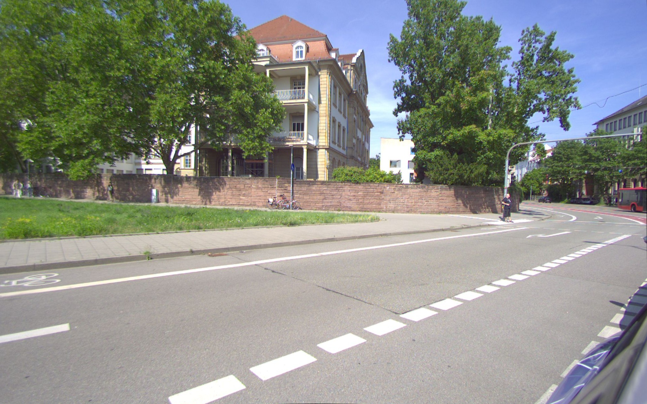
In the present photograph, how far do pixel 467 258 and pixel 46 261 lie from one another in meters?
9.36

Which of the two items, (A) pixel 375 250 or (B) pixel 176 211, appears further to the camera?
(B) pixel 176 211

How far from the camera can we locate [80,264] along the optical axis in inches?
274

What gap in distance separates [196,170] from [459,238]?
108ft

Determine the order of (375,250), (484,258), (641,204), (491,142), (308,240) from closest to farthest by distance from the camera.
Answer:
(484,258)
(375,250)
(308,240)
(491,142)
(641,204)

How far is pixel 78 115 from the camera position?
23.4 meters

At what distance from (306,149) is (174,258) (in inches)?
1209

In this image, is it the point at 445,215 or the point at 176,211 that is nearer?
the point at 176,211

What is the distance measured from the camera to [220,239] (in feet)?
33.0

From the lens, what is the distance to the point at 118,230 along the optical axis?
1012 cm

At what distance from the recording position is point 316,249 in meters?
9.39

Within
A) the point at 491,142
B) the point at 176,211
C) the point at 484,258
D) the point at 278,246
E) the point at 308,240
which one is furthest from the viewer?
the point at 491,142

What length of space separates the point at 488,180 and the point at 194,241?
29.0 meters

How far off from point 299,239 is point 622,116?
306 feet

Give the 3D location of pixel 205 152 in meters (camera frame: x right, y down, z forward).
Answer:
(-14.03, -5.40, 41.34)

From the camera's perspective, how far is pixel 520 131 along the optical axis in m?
28.1

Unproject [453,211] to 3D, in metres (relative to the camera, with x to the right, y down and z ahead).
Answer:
(11.08, 1.10, 27.53)

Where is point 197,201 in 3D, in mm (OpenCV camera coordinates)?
(-9789, 290, 26926)

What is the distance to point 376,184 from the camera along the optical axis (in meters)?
25.4

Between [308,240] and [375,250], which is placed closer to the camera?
[375,250]

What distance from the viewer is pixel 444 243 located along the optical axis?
36.4 ft

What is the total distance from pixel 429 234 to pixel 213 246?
8938 mm

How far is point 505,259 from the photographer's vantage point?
830cm
